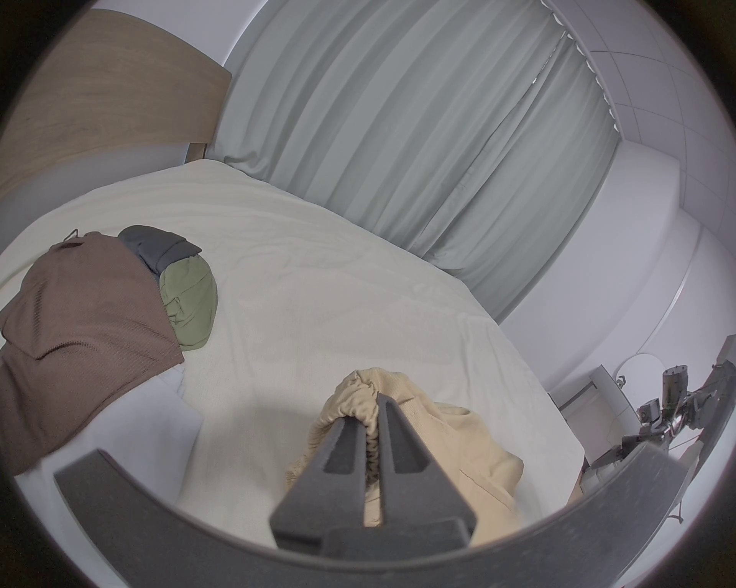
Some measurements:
Which is the more faraway one, point (509, 408) or point (317, 313)? Answer in a sentence.
=> That's point (509, 408).
In this image, is point (273, 400) over 20 inches away from the camera? (Y/N)
=> N
Checking: how far is point (504, 274) from point (509, 408)? Tell me briefly.
=> Best guess: 57.6 inches.
camera to point (540, 263) distance pls
Answer in a sentence.
=> The camera is 59.8 inches from point (540, 263).
